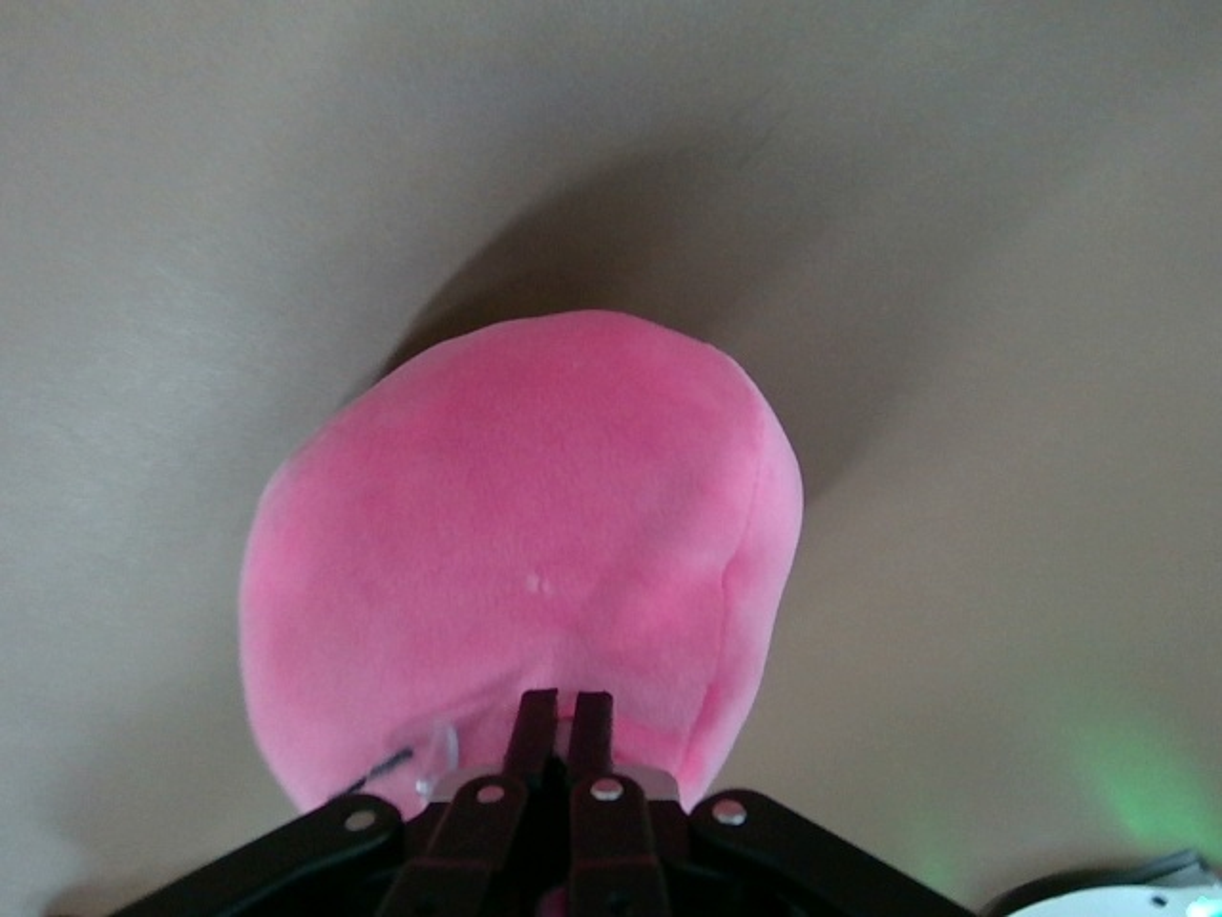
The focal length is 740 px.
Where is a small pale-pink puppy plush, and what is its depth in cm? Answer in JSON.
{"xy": [558, 505], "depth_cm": 18.7}
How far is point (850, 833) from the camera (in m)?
0.437
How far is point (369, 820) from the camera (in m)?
0.108
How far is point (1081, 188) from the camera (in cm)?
22.9
